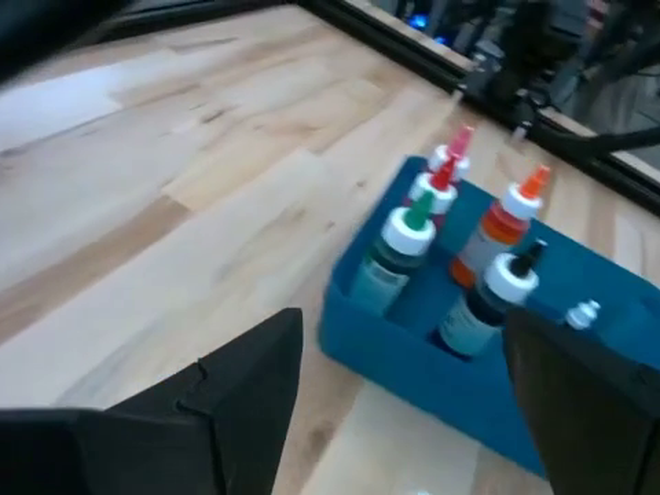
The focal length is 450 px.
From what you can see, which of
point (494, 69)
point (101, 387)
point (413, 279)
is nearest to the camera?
point (101, 387)

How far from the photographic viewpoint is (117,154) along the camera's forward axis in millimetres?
379

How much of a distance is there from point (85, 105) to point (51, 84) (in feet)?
0.123

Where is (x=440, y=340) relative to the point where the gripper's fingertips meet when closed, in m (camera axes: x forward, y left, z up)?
(0.205, -0.061, -0.046)

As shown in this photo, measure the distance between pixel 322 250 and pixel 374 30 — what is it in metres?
0.515

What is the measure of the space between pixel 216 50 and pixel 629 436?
587 millimetres

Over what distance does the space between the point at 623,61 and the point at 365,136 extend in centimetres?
27.2

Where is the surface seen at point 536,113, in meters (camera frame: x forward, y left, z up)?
(0.654, -0.316, 0.205)

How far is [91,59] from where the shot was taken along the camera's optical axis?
459 mm

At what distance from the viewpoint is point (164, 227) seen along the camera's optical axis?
0.340 m

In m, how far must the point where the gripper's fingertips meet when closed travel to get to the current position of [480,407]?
0.178

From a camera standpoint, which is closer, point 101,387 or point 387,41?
point 101,387

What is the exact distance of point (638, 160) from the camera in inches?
29.50

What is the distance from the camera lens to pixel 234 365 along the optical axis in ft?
0.250

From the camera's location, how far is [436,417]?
28.6cm

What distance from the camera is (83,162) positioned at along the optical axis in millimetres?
361

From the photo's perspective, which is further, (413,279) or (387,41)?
(387,41)

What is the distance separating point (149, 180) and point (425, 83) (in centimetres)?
48.6

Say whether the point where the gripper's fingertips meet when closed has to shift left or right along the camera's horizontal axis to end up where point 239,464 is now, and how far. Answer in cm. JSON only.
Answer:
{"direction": "left", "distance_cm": 3.3}

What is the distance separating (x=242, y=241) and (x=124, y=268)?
0.280ft

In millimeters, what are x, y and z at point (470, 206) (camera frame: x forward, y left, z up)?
(384, -125, 36)

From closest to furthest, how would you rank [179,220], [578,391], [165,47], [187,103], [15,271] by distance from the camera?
[578,391], [15,271], [179,220], [187,103], [165,47]

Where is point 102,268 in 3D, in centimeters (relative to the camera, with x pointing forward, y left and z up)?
(30.1, 14.7, -1.4)

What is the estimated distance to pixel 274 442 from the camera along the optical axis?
0.282 ft

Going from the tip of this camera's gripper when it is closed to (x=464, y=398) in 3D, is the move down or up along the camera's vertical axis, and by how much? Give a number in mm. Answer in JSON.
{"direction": "down", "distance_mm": 69}

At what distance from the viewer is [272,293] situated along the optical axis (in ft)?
1.072
